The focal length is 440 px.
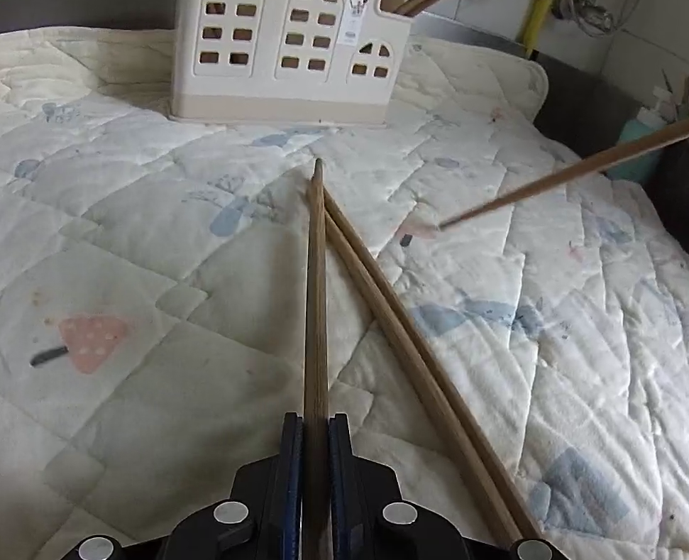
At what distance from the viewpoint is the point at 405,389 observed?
0.156m

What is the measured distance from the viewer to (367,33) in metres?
0.315

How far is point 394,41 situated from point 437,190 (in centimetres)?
14.8

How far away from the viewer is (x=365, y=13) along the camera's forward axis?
0.988 ft

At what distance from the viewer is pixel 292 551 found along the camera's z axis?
7.0 centimetres

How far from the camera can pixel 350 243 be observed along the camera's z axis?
21.1 centimetres

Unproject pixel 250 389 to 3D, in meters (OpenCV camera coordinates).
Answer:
(-0.031, 0.036, 0.140)

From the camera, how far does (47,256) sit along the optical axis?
163 millimetres

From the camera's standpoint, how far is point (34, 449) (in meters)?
0.100

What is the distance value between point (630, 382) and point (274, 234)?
0.198 metres

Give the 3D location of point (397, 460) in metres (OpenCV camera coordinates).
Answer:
(0.018, 0.058, 0.132)

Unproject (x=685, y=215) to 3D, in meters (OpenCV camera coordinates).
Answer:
(0.456, -0.097, 0.449)

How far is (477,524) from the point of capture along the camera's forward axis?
0.119 m

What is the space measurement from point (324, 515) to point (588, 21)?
0.652m

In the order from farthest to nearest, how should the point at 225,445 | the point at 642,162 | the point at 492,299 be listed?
the point at 642,162, the point at 492,299, the point at 225,445

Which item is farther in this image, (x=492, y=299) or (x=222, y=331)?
(x=492, y=299)

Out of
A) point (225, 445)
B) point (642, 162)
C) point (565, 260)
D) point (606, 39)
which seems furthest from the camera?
point (606, 39)

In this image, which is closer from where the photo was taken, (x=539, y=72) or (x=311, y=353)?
(x=311, y=353)

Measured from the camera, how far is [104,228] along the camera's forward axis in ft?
0.611

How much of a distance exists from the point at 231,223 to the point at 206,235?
17mm

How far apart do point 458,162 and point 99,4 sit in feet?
1.170

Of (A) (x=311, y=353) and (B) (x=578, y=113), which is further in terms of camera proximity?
(B) (x=578, y=113)

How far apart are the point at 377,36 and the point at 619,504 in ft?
1.157
